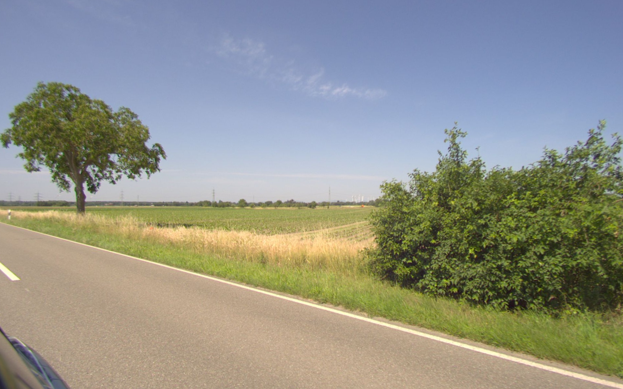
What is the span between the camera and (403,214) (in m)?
6.34

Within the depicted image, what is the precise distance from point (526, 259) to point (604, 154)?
6.37 ft

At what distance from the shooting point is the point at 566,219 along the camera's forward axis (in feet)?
15.1

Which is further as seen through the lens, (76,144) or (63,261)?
(76,144)

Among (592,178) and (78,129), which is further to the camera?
(78,129)

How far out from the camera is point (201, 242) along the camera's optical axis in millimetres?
11324

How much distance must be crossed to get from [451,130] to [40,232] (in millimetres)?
21888

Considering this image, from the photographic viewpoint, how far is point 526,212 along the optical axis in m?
5.16

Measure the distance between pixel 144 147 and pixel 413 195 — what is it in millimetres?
30343

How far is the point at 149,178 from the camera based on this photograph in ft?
88.1

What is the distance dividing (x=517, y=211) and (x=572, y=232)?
30.8 inches

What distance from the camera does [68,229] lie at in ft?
60.7

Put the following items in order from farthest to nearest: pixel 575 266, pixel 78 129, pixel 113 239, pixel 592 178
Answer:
pixel 78 129 > pixel 113 239 > pixel 592 178 > pixel 575 266

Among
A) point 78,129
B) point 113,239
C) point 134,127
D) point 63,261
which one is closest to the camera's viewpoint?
point 63,261

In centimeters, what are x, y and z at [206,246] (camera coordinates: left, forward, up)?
(337, 1103, -163)

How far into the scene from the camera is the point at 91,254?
34.7 feet

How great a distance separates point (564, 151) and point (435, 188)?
6.85 ft

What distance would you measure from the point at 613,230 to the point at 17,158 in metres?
37.8

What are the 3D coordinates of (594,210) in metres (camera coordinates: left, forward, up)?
(-4.44, 5.40, -0.25)

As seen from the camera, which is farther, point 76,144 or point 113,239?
point 76,144

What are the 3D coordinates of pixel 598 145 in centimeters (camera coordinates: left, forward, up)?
(-427, 512, 71)

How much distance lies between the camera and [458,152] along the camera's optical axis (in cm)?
550

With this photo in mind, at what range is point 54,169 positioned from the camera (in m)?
30.9
